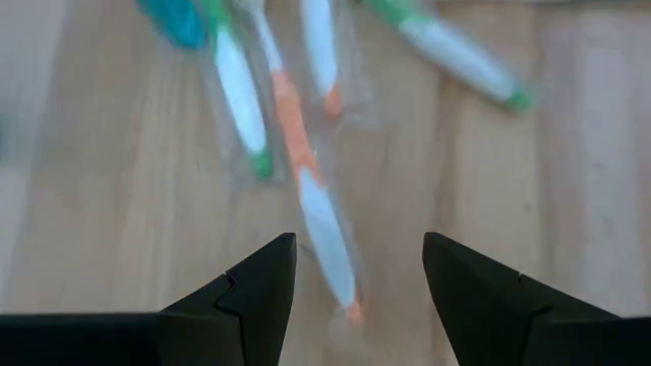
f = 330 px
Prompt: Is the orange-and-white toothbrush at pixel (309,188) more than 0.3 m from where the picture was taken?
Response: nope

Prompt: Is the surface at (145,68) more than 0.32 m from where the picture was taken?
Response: nope

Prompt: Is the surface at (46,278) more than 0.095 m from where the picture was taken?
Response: yep

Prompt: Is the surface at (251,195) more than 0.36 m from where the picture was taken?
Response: nope

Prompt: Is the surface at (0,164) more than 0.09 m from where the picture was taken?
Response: yep

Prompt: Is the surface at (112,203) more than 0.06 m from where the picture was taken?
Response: yep

